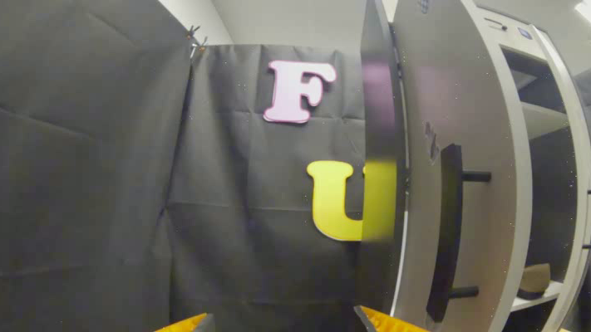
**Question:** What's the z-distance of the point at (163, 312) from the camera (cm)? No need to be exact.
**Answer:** Around 74 centimeters.

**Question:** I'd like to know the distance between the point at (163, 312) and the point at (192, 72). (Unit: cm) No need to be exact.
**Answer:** Around 115 centimeters.

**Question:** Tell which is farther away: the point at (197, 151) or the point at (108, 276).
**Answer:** The point at (197, 151).

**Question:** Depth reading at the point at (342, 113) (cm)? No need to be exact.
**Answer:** Around 108 centimeters.

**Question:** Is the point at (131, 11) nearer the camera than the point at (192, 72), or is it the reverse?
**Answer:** The point at (131, 11).

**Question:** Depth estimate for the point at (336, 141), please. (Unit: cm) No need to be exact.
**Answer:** Around 104 centimeters.

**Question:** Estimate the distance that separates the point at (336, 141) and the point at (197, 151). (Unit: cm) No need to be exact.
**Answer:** Around 55 centimeters.

